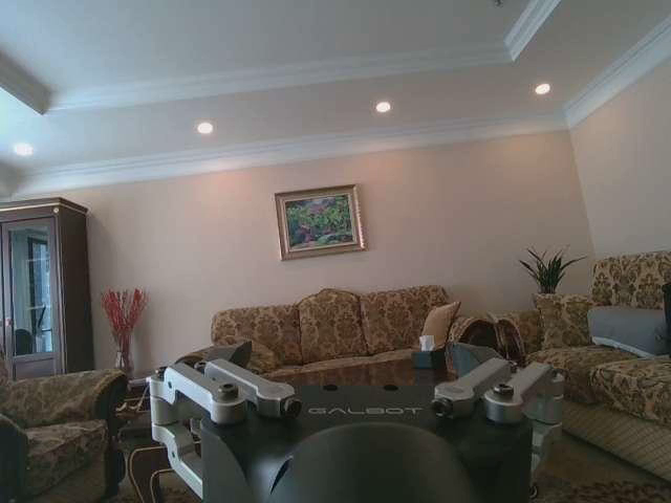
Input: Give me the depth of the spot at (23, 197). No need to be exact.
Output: 3.9 m.
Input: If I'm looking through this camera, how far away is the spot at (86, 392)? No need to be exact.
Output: 2.2 m.
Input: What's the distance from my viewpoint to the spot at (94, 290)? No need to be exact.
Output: 3.8 m.
